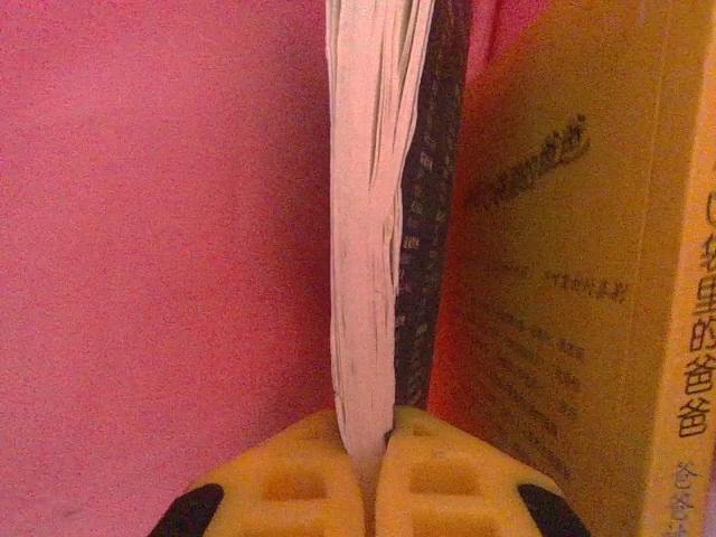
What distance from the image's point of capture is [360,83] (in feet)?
0.213

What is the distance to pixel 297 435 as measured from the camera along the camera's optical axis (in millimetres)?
78

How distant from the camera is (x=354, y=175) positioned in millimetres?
67

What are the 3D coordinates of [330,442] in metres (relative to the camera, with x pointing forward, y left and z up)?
(0.076, 0.005, -0.029)

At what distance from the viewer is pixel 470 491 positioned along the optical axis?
0.066 m

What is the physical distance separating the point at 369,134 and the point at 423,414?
5.2cm

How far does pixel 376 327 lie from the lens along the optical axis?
7.3 centimetres

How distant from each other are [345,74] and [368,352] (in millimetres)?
44

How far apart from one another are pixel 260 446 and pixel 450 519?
0.110ft

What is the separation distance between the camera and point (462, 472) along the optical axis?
0.225 feet

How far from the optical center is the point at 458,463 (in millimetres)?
69

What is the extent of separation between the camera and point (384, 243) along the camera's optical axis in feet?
0.230

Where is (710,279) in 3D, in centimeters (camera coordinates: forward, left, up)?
(6.2, -5.0, -0.1)

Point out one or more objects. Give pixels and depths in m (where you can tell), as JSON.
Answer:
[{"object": "yellow book", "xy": [571, 281]}, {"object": "dark book", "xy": [364, 247], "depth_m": 0.070}]

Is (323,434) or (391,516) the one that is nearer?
(391,516)
